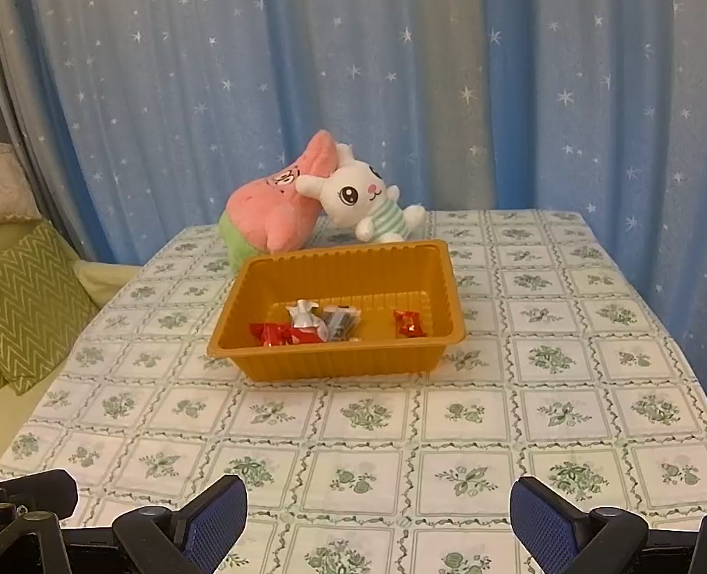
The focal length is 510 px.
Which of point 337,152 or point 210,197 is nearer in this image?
point 337,152

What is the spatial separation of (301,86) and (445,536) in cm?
98.7

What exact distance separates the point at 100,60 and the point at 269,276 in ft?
3.29

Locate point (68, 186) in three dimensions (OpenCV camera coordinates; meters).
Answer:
(-0.887, -0.341, 1.442)

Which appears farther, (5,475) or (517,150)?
(517,150)

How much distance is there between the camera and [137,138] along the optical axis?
1293 mm

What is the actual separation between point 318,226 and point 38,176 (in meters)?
1.08

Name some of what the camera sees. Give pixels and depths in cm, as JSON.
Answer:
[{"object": "blue starred curtain", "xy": [659, 122], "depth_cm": 82.8}]

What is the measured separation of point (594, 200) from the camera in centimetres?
92.9

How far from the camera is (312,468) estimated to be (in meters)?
0.46

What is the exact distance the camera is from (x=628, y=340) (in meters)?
0.56

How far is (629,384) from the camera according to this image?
49.6 cm

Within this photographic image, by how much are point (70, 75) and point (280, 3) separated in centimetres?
69.8

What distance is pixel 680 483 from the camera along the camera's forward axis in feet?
1.22

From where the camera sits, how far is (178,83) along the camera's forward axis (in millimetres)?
1140

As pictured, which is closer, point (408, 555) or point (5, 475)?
point (408, 555)

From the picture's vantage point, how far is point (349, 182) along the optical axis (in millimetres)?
775

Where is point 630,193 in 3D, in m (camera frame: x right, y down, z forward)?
(0.542, -0.202, 0.921)
